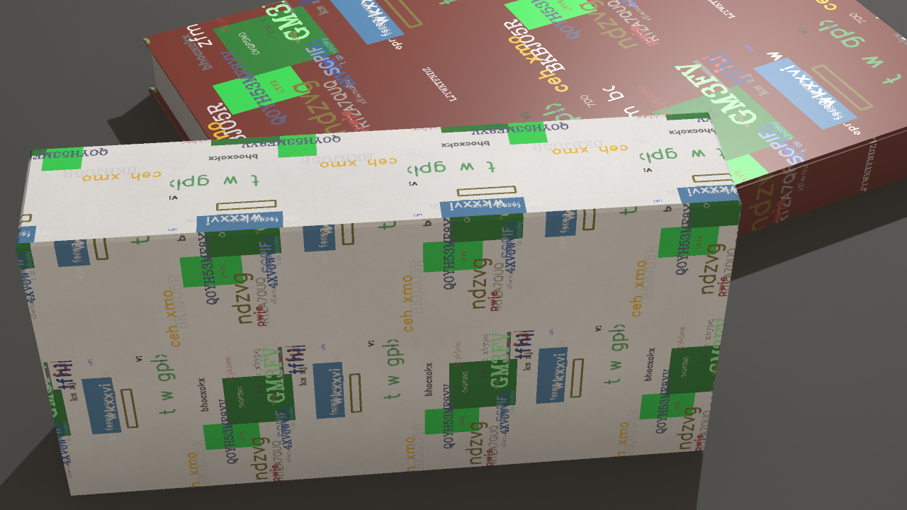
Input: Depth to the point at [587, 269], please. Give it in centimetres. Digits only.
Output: 41.4
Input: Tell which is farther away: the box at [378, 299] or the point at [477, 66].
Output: point at [477, 66]
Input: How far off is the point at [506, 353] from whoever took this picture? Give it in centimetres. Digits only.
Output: 43.1
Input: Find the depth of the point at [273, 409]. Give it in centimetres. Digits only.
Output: 43.6
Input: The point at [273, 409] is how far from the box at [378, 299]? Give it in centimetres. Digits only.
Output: 4.7
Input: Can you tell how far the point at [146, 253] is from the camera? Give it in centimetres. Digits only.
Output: 39.7
